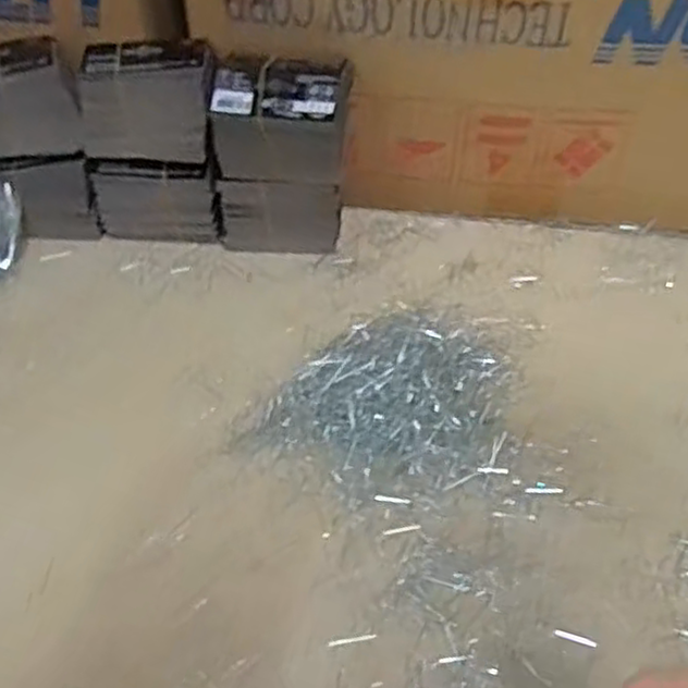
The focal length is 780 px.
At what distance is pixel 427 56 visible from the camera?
666 mm

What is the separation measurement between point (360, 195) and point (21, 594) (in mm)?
472

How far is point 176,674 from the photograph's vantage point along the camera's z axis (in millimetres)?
405

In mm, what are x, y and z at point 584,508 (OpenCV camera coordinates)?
(156, 110, 493)

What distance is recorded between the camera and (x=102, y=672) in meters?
0.405

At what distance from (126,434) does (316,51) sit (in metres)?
0.353

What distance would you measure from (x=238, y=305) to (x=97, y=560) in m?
0.262

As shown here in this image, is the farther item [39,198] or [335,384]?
[39,198]

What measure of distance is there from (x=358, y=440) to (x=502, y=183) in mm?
340

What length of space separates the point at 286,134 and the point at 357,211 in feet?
0.473

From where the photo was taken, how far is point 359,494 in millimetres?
498

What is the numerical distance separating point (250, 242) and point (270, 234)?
19 mm

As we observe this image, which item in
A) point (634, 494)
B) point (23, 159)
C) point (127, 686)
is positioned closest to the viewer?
point (127, 686)

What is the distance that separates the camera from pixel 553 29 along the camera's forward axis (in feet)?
2.087

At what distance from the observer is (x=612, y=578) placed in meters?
0.457

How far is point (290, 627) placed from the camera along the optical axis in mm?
428

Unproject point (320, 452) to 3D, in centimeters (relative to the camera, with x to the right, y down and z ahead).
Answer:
(-1.6, 7.7, 51.8)

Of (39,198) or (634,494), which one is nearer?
(634,494)

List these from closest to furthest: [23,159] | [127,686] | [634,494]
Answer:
1. [127,686]
2. [634,494]
3. [23,159]

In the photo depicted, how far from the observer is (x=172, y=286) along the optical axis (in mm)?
674

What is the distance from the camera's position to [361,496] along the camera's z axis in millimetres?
498

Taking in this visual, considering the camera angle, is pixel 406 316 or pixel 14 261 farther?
pixel 14 261

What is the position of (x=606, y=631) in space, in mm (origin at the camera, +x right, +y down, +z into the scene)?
(152, 169, 429)
